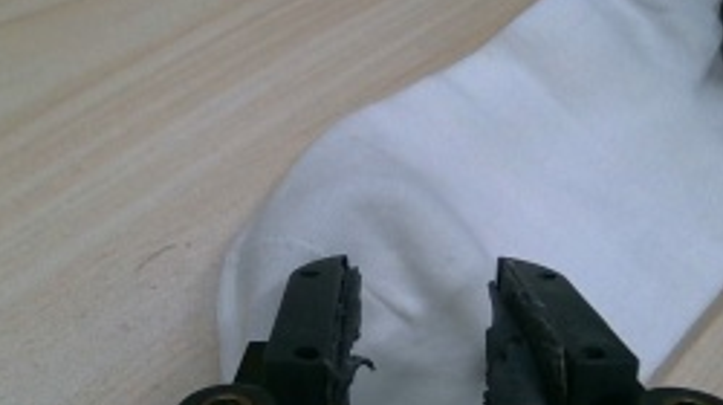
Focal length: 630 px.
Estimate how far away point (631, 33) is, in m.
0.17
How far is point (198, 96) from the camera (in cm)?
14.5
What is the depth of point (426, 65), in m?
0.16
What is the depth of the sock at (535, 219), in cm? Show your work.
Physical size ≈ 8.1 cm
Endpoints: (417, 83), (660, 362)
Size in pixels = √((660 - 417)² + (362 - 83)²) = 370 px
Depth = focal length × physical size / size in pixels = 630 × 8.1 / 370 = 13.8 cm
